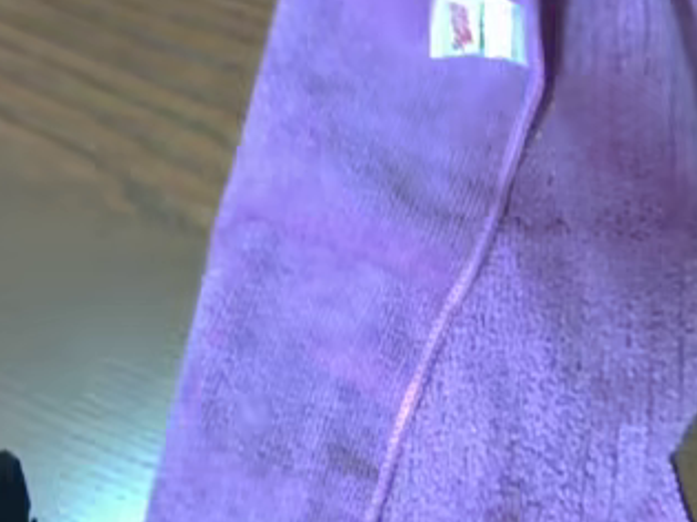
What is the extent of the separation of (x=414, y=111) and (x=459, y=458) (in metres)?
0.12

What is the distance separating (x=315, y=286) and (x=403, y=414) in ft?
0.17

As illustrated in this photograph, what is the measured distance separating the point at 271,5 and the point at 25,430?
0.18 meters

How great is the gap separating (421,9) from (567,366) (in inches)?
5.26

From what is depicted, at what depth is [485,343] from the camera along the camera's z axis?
0.24 metres

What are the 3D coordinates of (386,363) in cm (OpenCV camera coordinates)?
(1.3, 3.5, 24.2)

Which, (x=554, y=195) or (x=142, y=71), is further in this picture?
(x=142, y=71)

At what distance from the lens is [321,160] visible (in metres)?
0.26

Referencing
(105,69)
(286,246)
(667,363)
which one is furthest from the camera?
(105,69)

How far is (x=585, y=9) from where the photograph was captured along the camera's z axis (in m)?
0.24

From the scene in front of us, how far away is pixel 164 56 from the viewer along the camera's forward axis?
0.892ft

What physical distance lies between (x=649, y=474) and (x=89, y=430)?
0.626 ft

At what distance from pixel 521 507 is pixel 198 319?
0.13 meters

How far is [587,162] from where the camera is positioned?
239mm

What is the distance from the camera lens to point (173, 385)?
25.6 cm

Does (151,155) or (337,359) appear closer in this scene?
(337,359)

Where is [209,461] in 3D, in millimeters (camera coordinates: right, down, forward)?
(-47, 69, 248)

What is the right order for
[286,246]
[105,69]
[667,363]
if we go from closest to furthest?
1. [667,363]
2. [286,246]
3. [105,69]

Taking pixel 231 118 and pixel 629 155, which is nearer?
pixel 629 155

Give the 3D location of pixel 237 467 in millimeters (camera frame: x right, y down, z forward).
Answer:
(-37, 70, 246)

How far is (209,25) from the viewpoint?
270 mm

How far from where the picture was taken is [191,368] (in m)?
0.26

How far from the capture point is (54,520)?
0.26 meters
